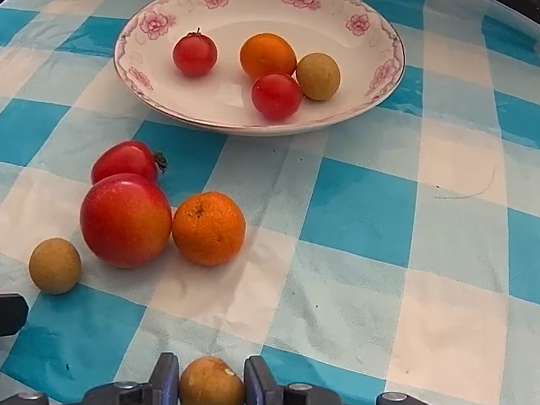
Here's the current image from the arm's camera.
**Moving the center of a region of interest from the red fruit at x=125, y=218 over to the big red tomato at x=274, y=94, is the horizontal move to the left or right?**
Right

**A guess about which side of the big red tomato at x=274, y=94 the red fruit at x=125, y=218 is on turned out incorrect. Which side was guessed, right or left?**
Right

